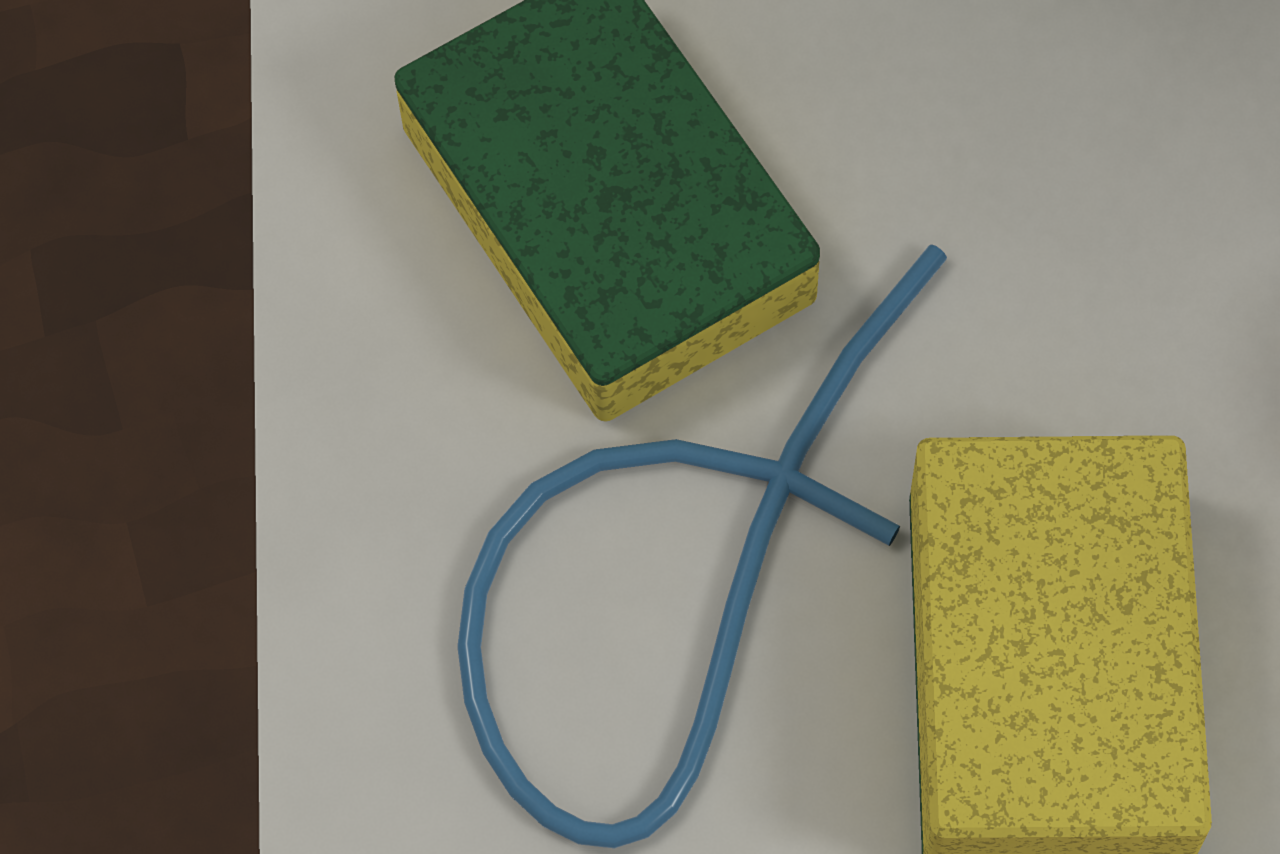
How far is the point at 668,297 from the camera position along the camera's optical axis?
903 mm

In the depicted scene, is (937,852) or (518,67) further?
(518,67)

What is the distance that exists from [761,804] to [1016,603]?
0.09m

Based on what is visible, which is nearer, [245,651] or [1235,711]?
[1235,711]

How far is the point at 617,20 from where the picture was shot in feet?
3.07

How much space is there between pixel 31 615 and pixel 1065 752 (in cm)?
96.2

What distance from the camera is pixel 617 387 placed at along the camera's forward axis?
2.966ft

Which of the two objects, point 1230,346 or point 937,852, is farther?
point 1230,346

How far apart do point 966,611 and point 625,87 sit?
178mm

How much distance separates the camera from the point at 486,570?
901 millimetres

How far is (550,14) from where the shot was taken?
36.87 inches

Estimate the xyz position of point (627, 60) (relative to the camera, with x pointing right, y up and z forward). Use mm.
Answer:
(-3, 101, 930)

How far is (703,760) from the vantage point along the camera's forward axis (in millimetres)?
882

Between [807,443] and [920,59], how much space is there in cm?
12.5

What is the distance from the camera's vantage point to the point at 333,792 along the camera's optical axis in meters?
0.89

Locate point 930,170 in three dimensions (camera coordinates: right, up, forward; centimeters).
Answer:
(8.2, 7.2, 95.1)

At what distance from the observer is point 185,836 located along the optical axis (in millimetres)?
1667
